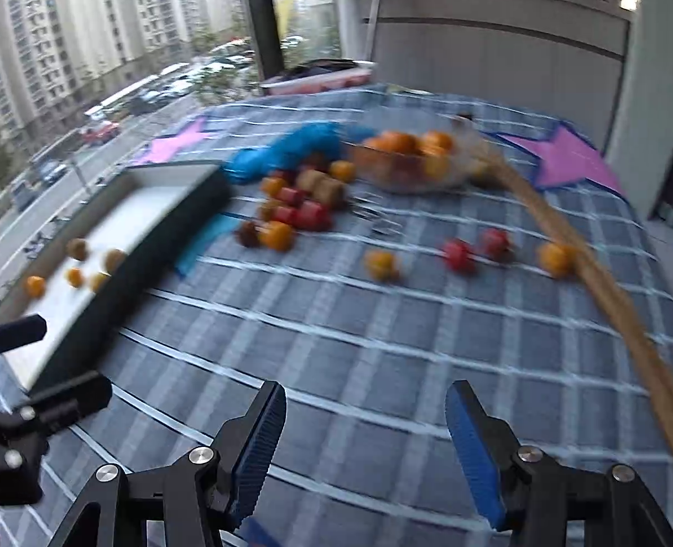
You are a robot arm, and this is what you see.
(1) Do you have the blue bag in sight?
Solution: Yes
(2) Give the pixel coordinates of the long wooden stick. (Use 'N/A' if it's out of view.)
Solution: [622, 312]
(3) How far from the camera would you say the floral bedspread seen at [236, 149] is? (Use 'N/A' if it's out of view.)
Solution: N/A
